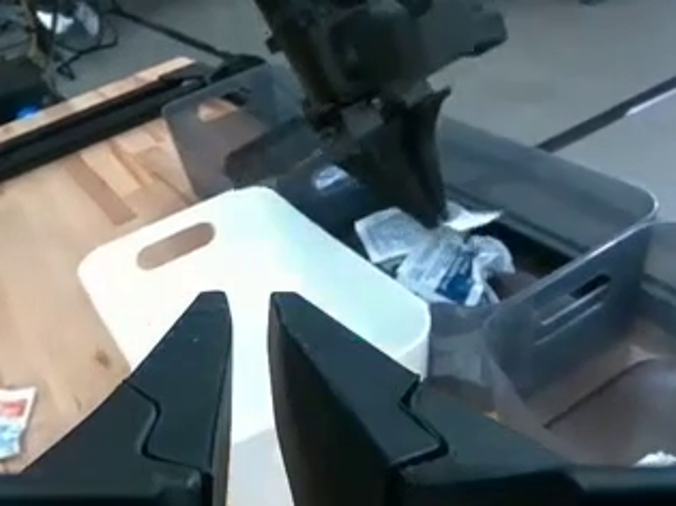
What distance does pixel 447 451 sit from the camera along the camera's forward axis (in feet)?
0.212

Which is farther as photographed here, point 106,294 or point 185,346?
point 106,294

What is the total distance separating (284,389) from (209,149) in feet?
1.855

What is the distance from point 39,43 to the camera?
3.434 m

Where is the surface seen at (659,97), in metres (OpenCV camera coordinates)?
(0.983, -0.491, 2.378)

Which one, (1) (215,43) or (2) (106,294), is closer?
(2) (106,294)

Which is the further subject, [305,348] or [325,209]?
[325,209]

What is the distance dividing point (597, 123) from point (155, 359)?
7.838 feet

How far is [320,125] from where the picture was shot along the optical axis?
0.394 metres

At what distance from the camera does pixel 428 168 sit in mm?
420

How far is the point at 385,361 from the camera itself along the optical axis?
3.30 inches

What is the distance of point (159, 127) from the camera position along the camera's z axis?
2.551 feet

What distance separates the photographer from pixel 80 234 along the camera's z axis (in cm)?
60.3

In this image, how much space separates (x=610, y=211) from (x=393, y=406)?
14.96 inches

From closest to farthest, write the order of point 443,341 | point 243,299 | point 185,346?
point 185,346, point 443,341, point 243,299

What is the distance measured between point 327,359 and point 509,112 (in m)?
2.464

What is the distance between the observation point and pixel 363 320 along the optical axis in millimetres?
375

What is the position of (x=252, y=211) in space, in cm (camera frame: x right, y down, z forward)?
(-5.8, -2.8, 46.4)

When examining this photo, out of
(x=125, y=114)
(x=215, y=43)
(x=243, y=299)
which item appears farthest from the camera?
(x=215, y=43)

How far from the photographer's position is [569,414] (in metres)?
0.386

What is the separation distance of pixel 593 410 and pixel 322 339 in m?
0.332

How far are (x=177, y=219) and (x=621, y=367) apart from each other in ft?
0.889

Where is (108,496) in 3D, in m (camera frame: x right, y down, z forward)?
(-0.011, 0.012, 0.034)
